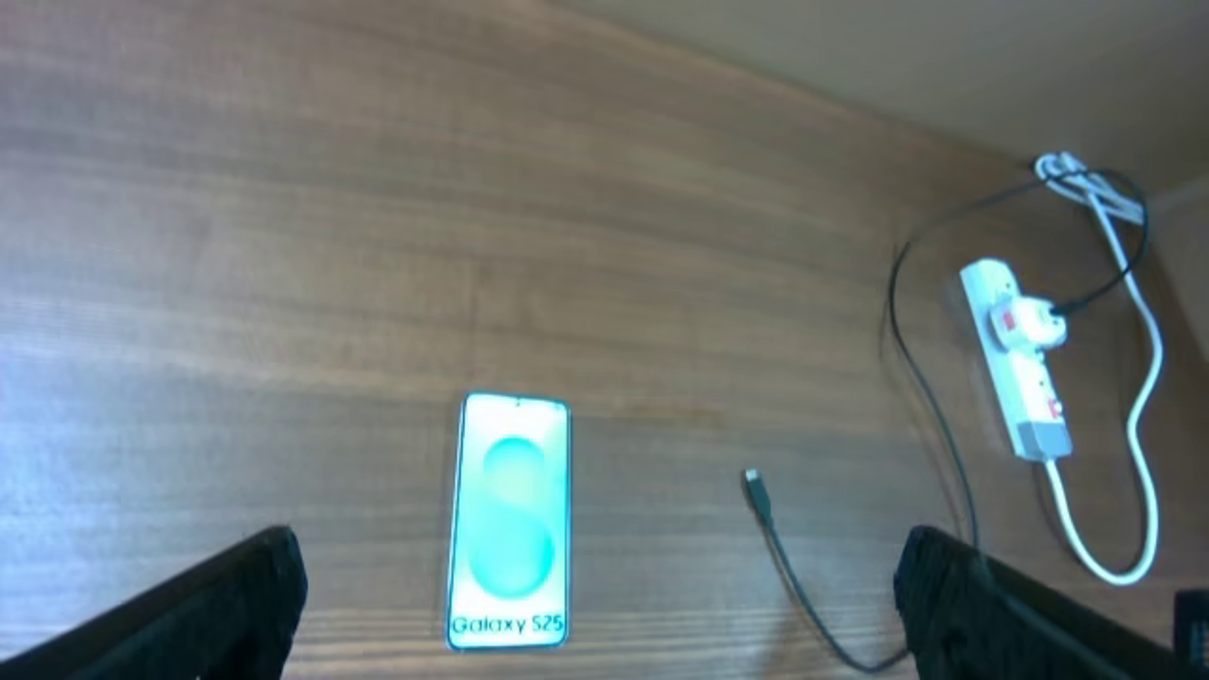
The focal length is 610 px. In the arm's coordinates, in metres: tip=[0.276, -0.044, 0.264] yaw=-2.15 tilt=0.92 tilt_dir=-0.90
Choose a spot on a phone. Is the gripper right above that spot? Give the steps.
Phone: pixel (510, 535)
Going straight down, the gripper lands at: (409, 585)
Gap right in the picture ≈ 0.053 m
Gap up in the picture ≈ 0.029 m
Picture right, in the arm's axes = (cos(yaw), sin(yaw)) = (cos(-2.15), sin(-2.15)) = (-0.547, -0.837)
Picture up, in the arm's axes = (-sin(yaw), cos(yaw)) = (0.837, -0.547)
Move = gap right × picture right + gap up × picture up = 0.053 × (-0.547, -0.837) + 0.029 × (0.837, -0.547) = (-0.005, -0.060) m
Target = tip + move = (0.276, -0.044) + (-0.005, -0.060) = (0.271, -0.104) m
Length of the move = √((-0.005)² + (-0.060)²) = 0.060 m
Lined up (within 0.02 m)? 0.060 ≥ 0.02, so no
